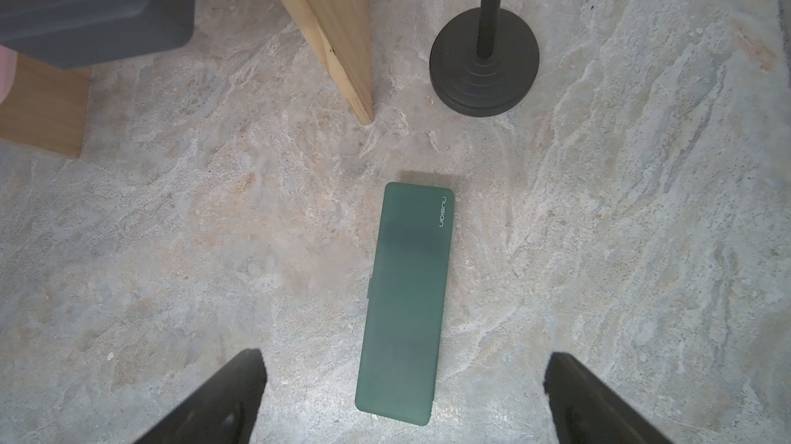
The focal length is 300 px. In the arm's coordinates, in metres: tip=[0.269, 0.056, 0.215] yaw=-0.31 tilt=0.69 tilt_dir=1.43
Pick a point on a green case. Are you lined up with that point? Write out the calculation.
Green case: pixel (405, 304)
Spot straight below the gripper: (435, 299)
Offset right in the image: about -0.028 m
Offset up in the image: about -0.004 m
Image right, in the arm's axes = (cos(yaw), sin(yaw)) = (cos(-0.31), sin(-0.31)) = (0.952, -0.305)
Image up, in the arm's axes = (-sin(yaw), cos(yaw)) = (0.305, 0.952)
Move = offset right * image right + offset up * image up = -0.028 * (0.952, -0.305) + (-0.004) * (0.305, 0.952) = (-0.028, 0.005) m
Goal = tip + move = (0.269, 0.056) + (-0.028, 0.005) = (0.241, 0.061) m
Length of the move = sqrt((-0.028)^2 + 0.005^2) = 0.028 m
Lined up (within 0.02 m)? 0.028 >= 0.02, so no
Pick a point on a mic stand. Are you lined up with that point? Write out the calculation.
Mic stand: pixel (486, 65)
Spot straight below the gripper: (435, 299)
Offset right in the image: about 0.058 m
Offset up in the image: about 0.216 m
Image right, in the arm's axes = (cos(yaw), sin(yaw)) = (cos(-0.31), sin(-0.31)) = (0.952, -0.305)
Image up, in the arm's axes = (-sin(yaw), cos(yaw)) = (0.305, 0.952)
Move = offset right * image right + offset up * image up = 0.058 * (0.952, -0.305) + 0.216 * (0.305, 0.952) = (0.121, 0.188) m
Goal = tip + move = (0.269, 0.056) + (0.121, 0.188) = (0.390, 0.244) m
Length of the move = sqrt(0.121^2 + 0.188^2) = 0.224 m
Lined up (within 0.02 m)? 0.224 >= 0.02, so no
